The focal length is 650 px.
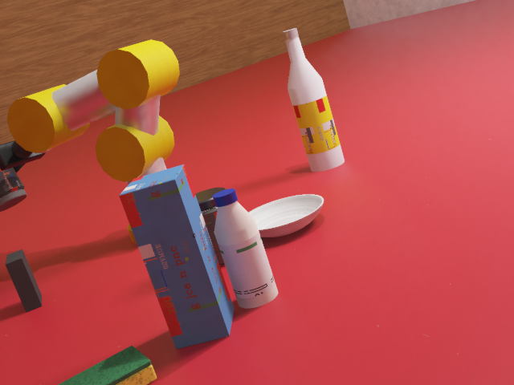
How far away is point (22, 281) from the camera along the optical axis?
1.082 metres

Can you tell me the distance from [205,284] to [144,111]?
1.742ft

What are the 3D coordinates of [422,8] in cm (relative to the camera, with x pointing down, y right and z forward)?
(-142.8, 128.5, 505.1)

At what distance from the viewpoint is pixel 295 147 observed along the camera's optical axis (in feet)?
5.607

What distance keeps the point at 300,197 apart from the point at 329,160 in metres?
0.257

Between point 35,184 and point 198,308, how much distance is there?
6.128 ft

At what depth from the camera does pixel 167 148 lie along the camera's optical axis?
1.285 meters

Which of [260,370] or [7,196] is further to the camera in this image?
[7,196]

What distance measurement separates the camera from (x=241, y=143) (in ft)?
6.581

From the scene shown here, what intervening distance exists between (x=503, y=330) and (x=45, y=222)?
138.5 centimetres

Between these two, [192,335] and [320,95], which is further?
[320,95]

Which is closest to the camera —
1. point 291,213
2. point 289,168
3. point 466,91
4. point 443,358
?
point 443,358

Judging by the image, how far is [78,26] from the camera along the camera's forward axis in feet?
14.715

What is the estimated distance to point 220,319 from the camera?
0.779 m

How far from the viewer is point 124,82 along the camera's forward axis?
116.5 centimetres

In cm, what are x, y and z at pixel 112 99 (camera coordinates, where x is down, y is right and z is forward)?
(-17.0, -26.2, 118.6)

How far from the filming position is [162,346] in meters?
0.815
